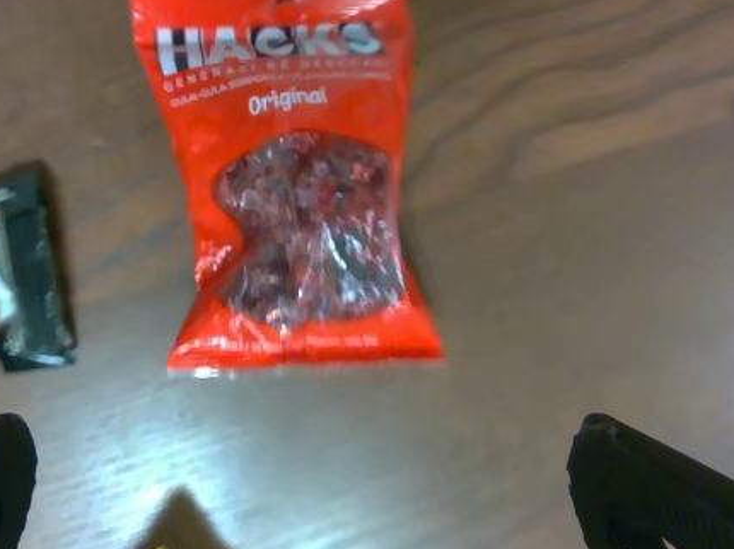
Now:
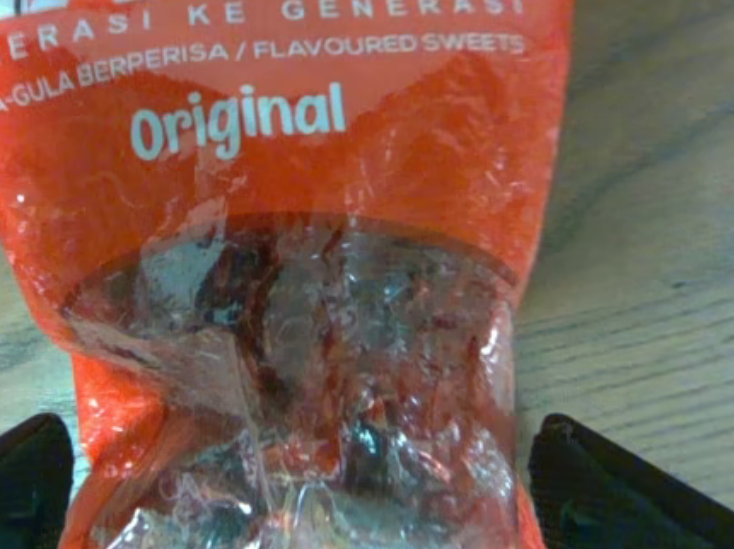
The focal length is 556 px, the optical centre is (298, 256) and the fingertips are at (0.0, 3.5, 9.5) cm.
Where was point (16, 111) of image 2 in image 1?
[201, 99]
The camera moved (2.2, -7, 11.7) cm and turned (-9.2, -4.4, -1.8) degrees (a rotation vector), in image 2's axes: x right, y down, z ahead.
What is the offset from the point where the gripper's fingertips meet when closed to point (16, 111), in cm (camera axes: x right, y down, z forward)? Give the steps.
Same point in image 1: (201, 99)
Lens distortion: small
Without the rotation = (201, 99) rotated by (9.2, 4.4, 1.8) degrees = (247, -3)
Shift in x = 247 - 16 = 231 px
Pixels from centre = 247 - 298 = -51 px
Depth = (focal length × move right - pixels from centre × move ahead) / shift = (556 × 2.2 - (-51) × 11.7) / 231 = (1223.2 - (-596.7)) / 231 = 1819.9 / 231 = 7.9 cm
Right of the camera = (x - centre x) × depth / focal length = (16 - 298) × 7.9 / 556 = -4.0 cm
Down from the camera = (y - centre y) × depth / focal length = (111 - 256) × 7.9 / 556 = -2.1 cm
From the fingertips = (right, down, depth) - fingertips = (-4.0, -2.1, 7.9) - (0.0, 3.5, 9.5) = (-4.0, -5.6, -1.6) cm
Would closing now pinch that exact spot? no
